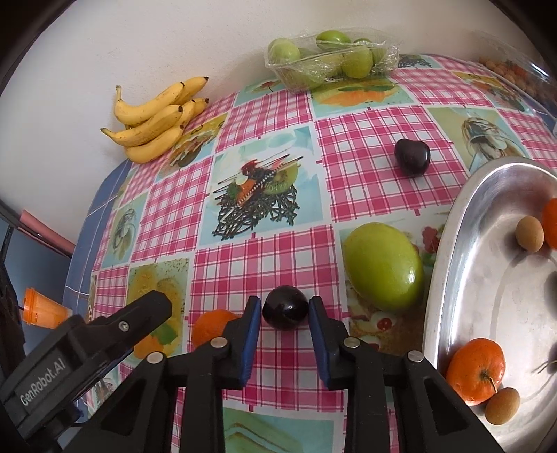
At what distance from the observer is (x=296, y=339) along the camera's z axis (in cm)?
12.5

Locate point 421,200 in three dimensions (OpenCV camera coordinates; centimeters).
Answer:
(9.8, -3.2, 12.6)

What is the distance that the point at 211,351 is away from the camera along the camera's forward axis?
0.235 ft

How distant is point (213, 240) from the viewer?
0.181 metres

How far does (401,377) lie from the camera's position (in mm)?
61

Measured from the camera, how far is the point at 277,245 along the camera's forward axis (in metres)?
0.155

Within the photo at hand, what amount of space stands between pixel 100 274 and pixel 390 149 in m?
0.425

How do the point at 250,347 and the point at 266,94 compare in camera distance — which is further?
the point at 266,94

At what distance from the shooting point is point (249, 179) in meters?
0.195

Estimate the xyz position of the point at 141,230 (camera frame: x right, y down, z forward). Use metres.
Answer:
(-0.191, -0.021, 0.244)

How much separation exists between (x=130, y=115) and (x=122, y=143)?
6.0cm

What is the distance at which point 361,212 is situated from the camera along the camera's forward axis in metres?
0.141

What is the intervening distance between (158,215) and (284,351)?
0.220 meters

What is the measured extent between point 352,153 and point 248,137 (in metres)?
0.126

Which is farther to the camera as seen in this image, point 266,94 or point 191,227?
point 266,94

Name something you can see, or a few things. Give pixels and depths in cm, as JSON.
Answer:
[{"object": "metal tray", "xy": [449, 258], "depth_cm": 7.9}, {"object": "big green fruit", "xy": [383, 267], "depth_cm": 9.1}, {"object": "orange", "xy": [211, 328], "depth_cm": 11.5}, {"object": "dark round plum", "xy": [285, 311], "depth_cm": 11.3}, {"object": "counter", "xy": [265, 258], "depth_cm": 15.5}]

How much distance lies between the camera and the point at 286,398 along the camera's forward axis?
0.359 feet

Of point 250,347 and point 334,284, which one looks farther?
point 334,284
